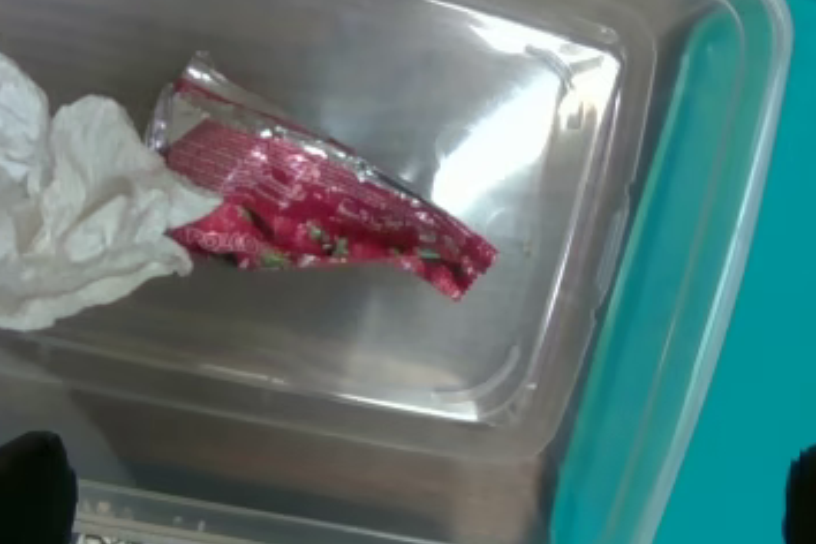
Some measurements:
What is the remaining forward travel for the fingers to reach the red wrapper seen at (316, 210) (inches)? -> Approx. 6.4 in.
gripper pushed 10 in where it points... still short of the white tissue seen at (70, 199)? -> No
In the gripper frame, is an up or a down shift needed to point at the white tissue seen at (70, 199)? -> In gripper coordinates, the vertical direction toward the white tissue seen at (70, 199) is down.
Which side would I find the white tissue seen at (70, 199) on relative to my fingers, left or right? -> I'd say left.
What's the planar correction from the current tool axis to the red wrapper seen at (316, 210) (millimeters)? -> To line the gripper up with the red wrapper seen at (316, 210) in its own frame, it should move 40 mm left and 42 mm down.
